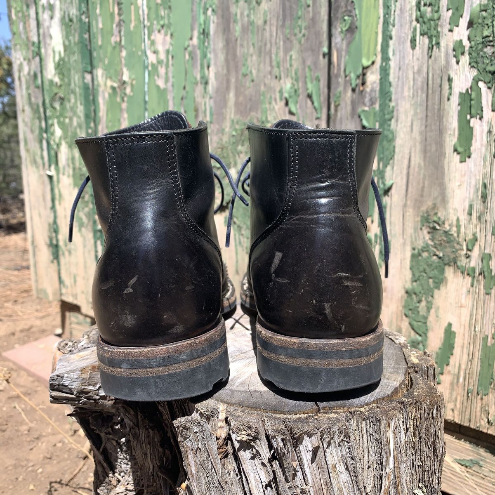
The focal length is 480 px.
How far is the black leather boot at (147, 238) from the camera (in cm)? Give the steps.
Opposite edges: (133, 125), (176, 400)
Physical size ≈ 15.3 cm
Size in the image = √((176 - 133)² + (400 - 125)²) = 278 px
Distance = focal length × physical size / size in the image = 480 × 15.3 / 278 = 26.4 cm
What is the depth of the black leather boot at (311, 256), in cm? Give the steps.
Opposite edges: (312, 128), (311, 393)
Physical size ≈ 14.5 cm
Size in the image = √((312 - 311)² + (393 - 128)²) = 265 px
Distance = focal length × physical size / size in the image = 480 × 14.5 / 265 = 26.3 cm
